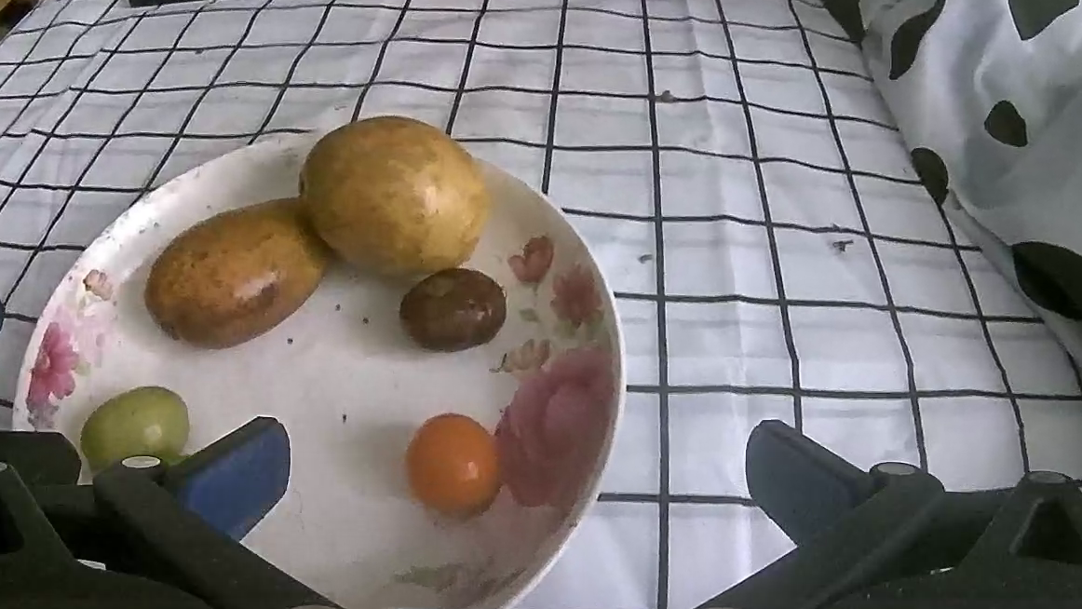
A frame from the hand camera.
Which side edge of the image, left or right, would the black-and-white checked cloth at x=716, y=130 reach first if pushed sideways along the shortest route out? Return JSON.
=> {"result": "right"}
In photo terms, if a rope tied to the black-and-white checked cloth at x=716, y=130 is pulled leftwards, does the black-and-white checked cloth at x=716, y=130 move away from the centre or toward the centre? Return JSON.
=> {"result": "toward the centre"}
